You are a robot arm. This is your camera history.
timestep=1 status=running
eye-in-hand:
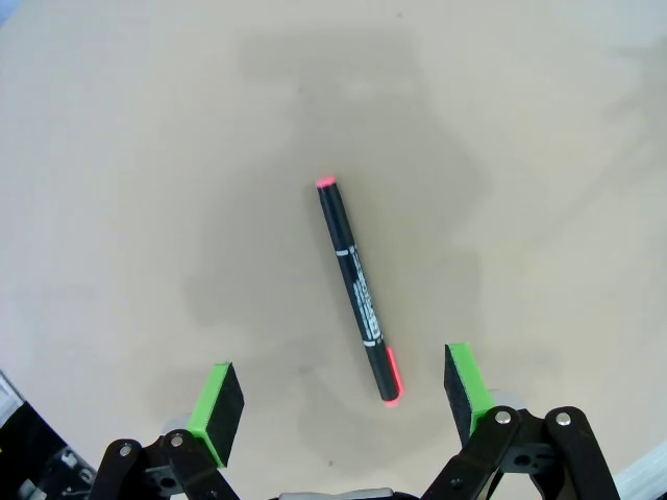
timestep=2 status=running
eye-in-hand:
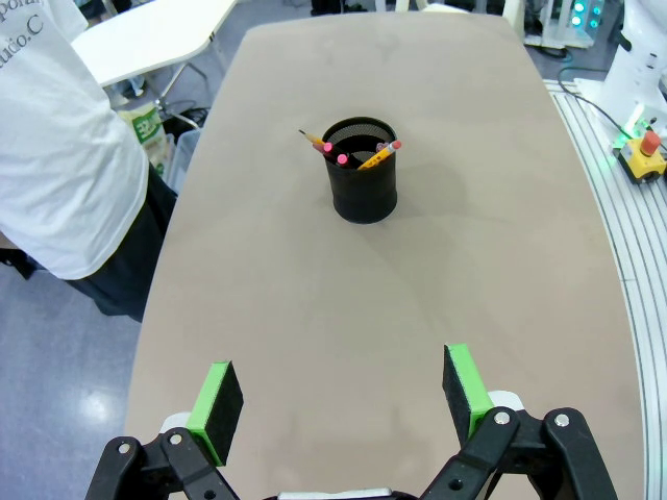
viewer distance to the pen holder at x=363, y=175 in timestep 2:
388 mm
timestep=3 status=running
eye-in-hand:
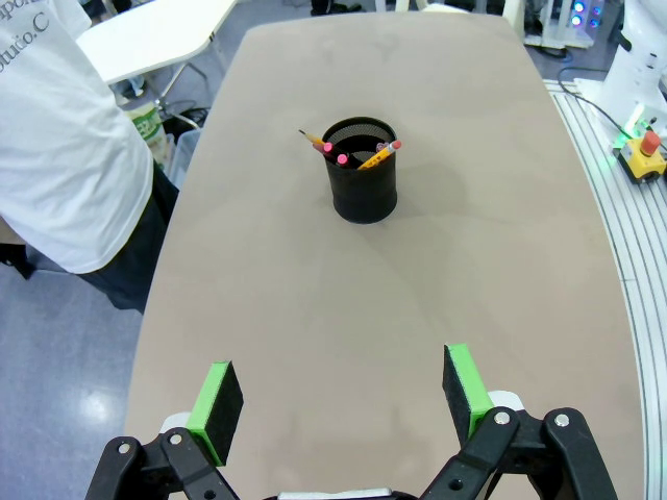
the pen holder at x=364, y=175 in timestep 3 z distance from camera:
388 mm
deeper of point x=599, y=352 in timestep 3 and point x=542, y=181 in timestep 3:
Point x=542, y=181 in timestep 3
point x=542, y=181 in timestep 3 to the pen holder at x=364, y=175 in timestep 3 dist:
263 mm
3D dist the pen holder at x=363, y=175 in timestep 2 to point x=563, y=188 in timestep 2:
290 mm
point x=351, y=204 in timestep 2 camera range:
438 mm
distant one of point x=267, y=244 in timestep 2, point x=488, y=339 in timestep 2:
Point x=267, y=244 in timestep 2
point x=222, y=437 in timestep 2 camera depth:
116 mm
